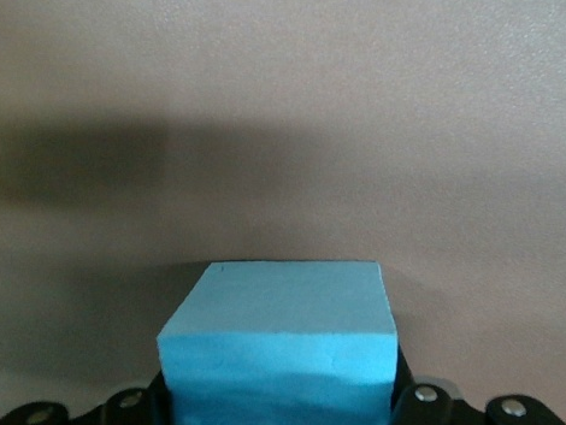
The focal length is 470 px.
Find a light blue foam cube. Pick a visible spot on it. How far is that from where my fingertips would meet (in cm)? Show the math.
Where the fingertips would meet: pixel (291, 347), depth ≈ 16.4 cm
Light blue foam cube: pixel (277, 350), depth ≈ 11.0 cm
Ahead = object depth − fingertip depth = 11.0 − 16.4 = -5.4 cm
Right of the fingertips ≈ 0.0 cm
Down from the fingertips ≈ -1.9 cm
Total distance = √(ahead² + right² + down²) = √((-5.4)² + 0.0² + (-1.9)²) = 5.7 cm
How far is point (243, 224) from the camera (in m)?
0.170
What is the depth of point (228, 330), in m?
0.111
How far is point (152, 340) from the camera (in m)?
0.182
